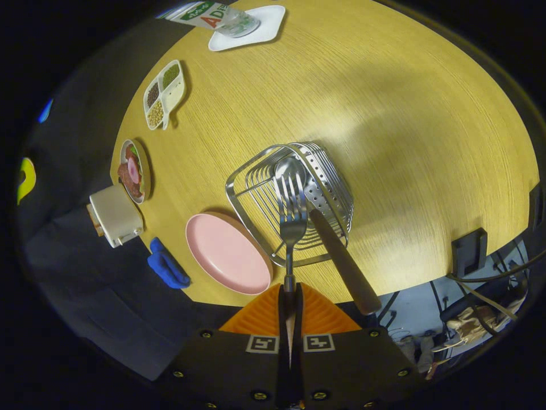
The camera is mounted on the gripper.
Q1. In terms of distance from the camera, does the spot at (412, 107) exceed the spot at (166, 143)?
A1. nope

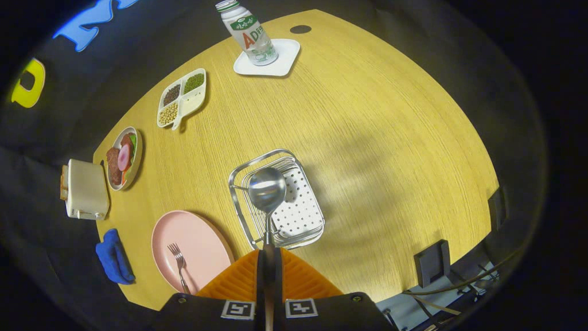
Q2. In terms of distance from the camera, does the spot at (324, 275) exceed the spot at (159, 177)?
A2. nope

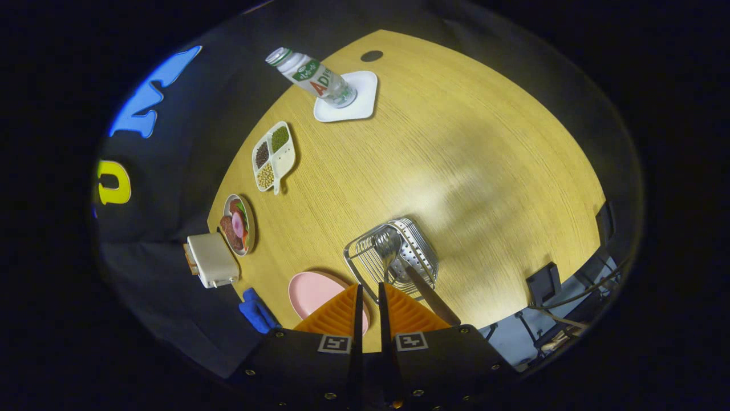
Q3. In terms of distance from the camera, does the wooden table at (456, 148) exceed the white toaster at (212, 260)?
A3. nope

